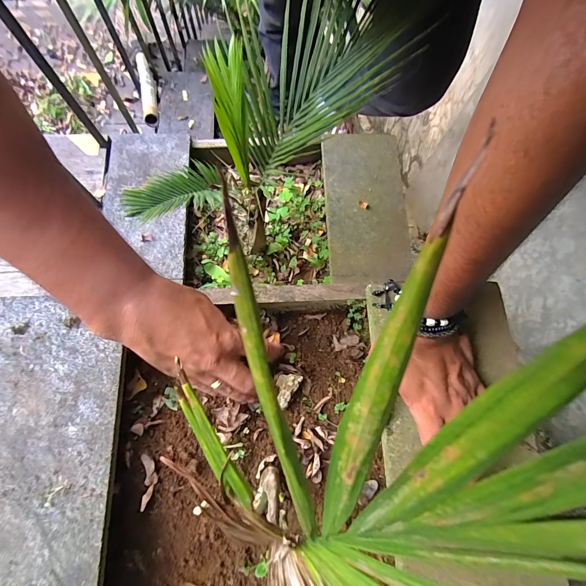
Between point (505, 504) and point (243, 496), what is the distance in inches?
4.70

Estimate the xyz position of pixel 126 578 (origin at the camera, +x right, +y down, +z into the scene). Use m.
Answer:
(-0.165, 0.282, 0.314)

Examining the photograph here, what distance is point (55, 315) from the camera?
0.330 metres

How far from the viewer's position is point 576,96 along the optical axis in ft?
0.498

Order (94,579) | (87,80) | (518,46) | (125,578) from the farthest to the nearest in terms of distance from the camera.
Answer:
(87,80) → (125,578) → (94,579) → (518,46)

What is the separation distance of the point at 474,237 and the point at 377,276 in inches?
13.36

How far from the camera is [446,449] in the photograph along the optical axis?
67 millimetres

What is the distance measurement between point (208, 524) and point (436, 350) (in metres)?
0.293

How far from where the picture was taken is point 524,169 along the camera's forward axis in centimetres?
17.9

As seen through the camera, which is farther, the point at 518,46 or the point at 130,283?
the point at 130,283

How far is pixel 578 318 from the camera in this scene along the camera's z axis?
0.574 meters

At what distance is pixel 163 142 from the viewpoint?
0.620m

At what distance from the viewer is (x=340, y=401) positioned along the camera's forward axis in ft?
1.254

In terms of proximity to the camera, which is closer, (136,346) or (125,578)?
(136,346)

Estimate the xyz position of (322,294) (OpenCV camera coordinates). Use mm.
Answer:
(34, 2, 367)

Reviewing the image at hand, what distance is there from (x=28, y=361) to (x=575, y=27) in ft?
1.533

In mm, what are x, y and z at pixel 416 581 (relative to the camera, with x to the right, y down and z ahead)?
(43, 99, 109)

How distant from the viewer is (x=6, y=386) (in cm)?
30.8

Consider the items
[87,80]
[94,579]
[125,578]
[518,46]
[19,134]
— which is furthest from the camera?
[87,80]

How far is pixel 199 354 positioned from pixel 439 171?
986 mm

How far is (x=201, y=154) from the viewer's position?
64.7 cm

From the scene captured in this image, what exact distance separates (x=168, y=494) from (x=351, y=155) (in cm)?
61.5

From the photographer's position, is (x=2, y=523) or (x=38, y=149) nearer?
(x=38, y=149)
